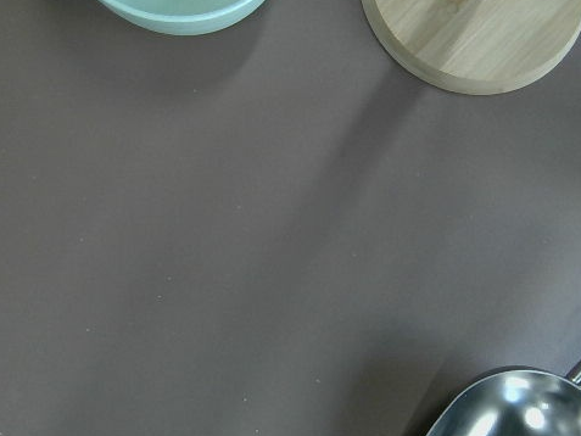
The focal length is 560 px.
Prompt: Camera-to-pixel column 430, row 372 range, in cm? No need to be exact. Answer in JSON.
Response: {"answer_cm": 33}

Prompt: Pixel column 266, row 174 — depth, in cm? No need to be exact. Answer in JSON.
Response: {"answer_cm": 34}

Prompt: From this vantage point, how far off is pixel column 344, row 55, in cm? No need to be exact. Answer in JSON.
Response: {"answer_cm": 36}

Prompt: In this picture, how far from the camera is pixel column 414, row 65, in cm? No need to be exact. Answer in JSON.
Response: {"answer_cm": 35}

Prompt: Depth reading at pixel column 331, row 407, in cm? No need to be exact. Answer in JSON.
Response: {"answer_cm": 32}

Prompt: Next, the distance between pixel column 414, row 65 and pixel column 331, row 407. (Unit: cm) No need to be exact. Answer in JSON.
Response: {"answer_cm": 21}

Prompt: Give me the range from the camera to pixel column 166, row 37. (Unit: cm) No need to be exact. Answer in JSON.
Response: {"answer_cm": 35}

